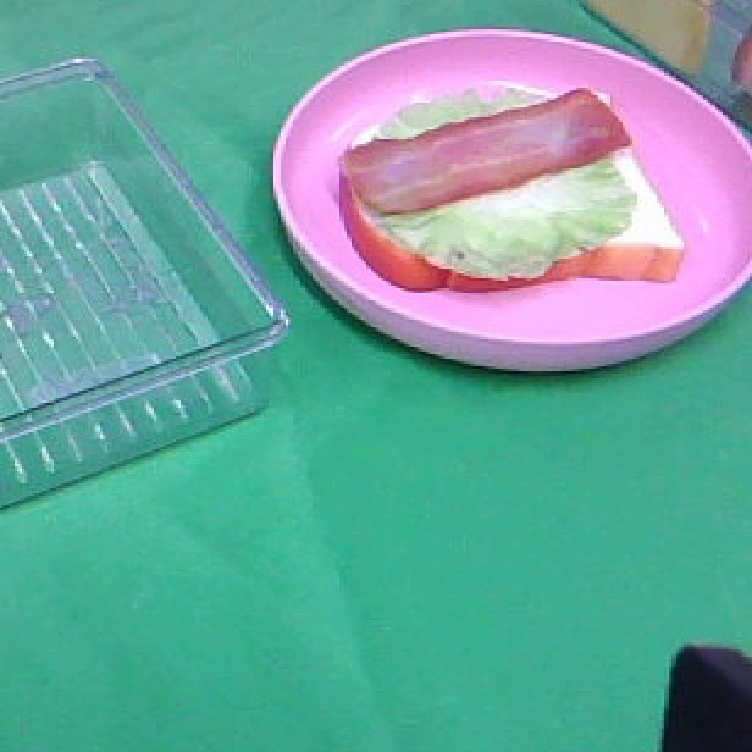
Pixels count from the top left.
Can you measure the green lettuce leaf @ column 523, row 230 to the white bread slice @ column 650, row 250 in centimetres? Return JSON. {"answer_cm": 5.3}
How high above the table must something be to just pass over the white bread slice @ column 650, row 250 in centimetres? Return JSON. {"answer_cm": 2.4}
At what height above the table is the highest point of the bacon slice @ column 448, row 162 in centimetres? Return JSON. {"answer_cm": 3.4}
